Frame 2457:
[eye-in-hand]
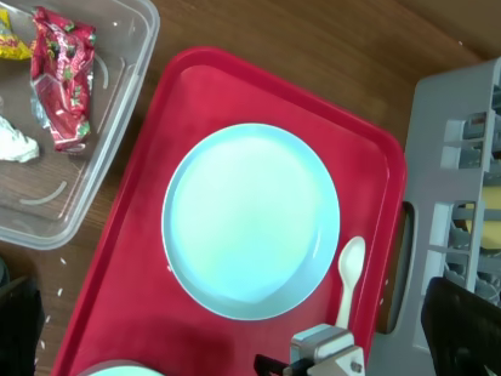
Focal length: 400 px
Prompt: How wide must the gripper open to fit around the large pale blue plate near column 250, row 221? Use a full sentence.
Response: For the large pale blue plate near column 250, row 221, the width is 7.2 inches.

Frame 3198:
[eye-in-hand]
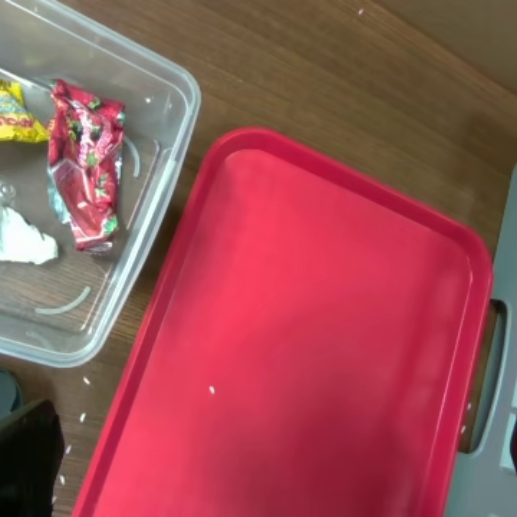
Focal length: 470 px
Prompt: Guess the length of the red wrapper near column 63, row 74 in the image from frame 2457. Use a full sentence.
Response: The estimate for the length of the red wrapper near column 63, row 74 in the image from frame 2457 is 4.3 inches.

